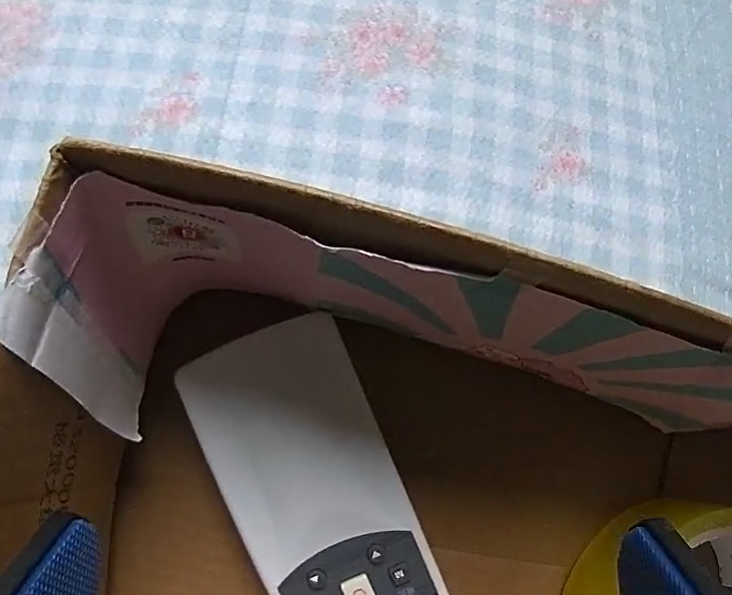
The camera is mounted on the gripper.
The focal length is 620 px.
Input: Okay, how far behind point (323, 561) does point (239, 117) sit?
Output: About 0.046 metres
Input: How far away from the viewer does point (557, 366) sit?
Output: About 0.205 metres
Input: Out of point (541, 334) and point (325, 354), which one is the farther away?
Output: Point (325, 354)
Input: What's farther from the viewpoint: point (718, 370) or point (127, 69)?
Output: Point (127, 69)
